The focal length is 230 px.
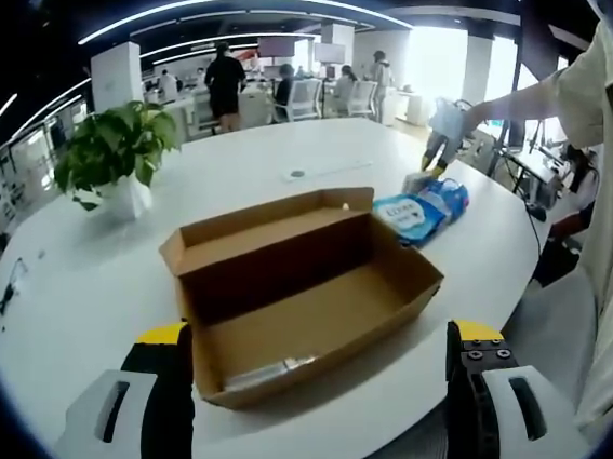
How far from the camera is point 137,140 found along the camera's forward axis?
1.287 feet

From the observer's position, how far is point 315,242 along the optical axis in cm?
31.8

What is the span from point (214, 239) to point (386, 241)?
0.297 m

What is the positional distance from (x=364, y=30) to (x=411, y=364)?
7192 millimetres

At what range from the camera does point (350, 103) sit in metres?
2.802

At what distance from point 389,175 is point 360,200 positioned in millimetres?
333

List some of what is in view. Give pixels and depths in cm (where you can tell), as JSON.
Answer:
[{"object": "open cardboard shoe box", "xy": [301, 286], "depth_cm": 34.0}, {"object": "potted green plant", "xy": [111, 157]}]

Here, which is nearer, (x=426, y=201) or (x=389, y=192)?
(x=426, y=201)

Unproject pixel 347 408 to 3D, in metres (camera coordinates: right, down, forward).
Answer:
(0.043, 0.207, 0.200)

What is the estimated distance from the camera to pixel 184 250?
0.356 metres

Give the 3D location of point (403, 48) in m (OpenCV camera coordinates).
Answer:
(2.285, -4.413, 3.846)

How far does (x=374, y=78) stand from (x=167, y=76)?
4768mm

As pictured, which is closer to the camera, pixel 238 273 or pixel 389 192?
pixel 238 273

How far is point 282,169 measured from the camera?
2.158 ft

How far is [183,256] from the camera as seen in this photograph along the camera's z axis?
322mm

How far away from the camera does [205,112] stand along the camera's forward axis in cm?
254.1

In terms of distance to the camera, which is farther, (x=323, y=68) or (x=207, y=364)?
(x=323, y=68)

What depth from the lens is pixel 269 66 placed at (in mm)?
2671
